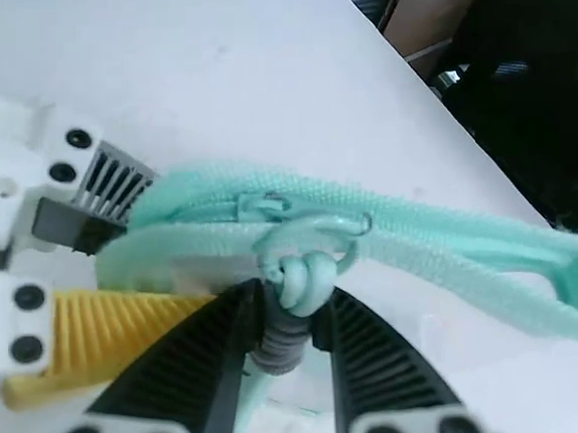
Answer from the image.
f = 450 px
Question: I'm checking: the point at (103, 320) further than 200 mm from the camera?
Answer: no

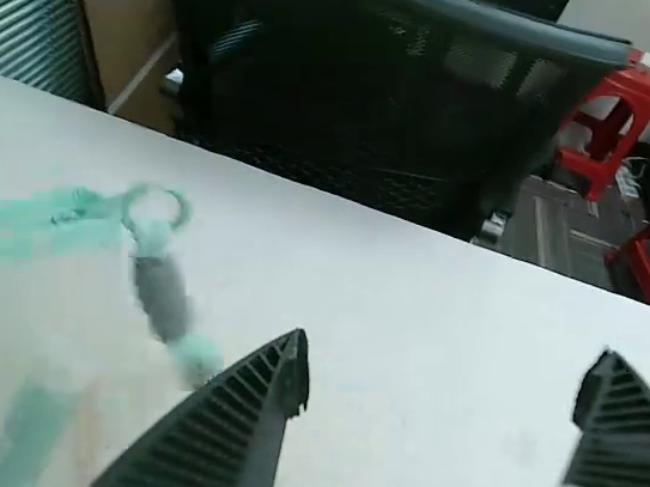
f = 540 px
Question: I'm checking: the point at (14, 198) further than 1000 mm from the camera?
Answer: no

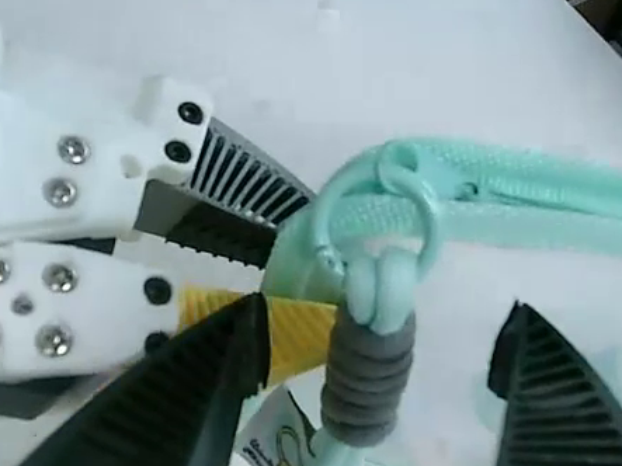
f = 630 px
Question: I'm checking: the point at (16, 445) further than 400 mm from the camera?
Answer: no

